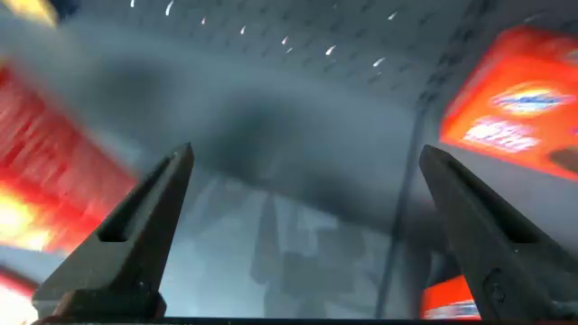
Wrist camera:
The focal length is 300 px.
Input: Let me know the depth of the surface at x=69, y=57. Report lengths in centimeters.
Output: 36.1 centimeters
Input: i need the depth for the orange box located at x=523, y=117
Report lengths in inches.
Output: 9.3 inches
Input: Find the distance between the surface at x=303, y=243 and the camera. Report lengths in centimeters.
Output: 24.6 centimeters
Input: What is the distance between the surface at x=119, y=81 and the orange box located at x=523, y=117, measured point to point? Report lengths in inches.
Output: 15.8 inches
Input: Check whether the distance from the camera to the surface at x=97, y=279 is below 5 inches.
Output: Yes
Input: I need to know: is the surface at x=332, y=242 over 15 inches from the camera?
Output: No
